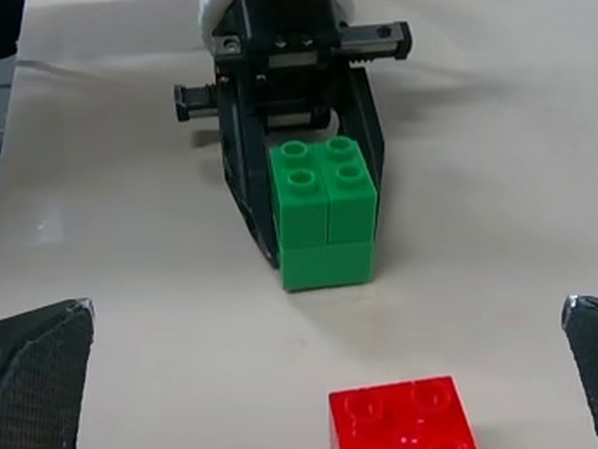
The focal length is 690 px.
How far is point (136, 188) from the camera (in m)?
0.276
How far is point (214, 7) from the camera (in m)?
0.268
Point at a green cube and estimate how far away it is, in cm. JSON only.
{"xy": [301, 204], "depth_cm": 20.5}
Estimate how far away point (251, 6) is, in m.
0.257
